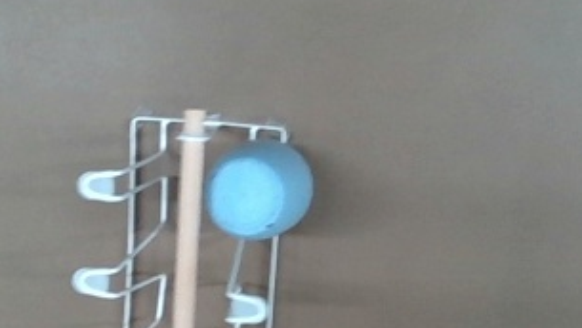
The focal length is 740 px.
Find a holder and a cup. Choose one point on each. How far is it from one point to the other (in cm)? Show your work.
Holder: at (186, 300), depth ≈ 48.8 cm
Cup: at (260, 189), depth ≈ 48.8 cm
Difference across the image ≈ 8.8 cm
Depth difference = 48.8 − 48.8 = 0.0 cm
Total distance = √(difference across the image² + depth difference²) = √(8.8² + 0.0²) = 8.8 cm
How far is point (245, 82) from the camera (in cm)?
63.1
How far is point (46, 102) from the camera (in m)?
0.636
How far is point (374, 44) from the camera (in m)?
0.623
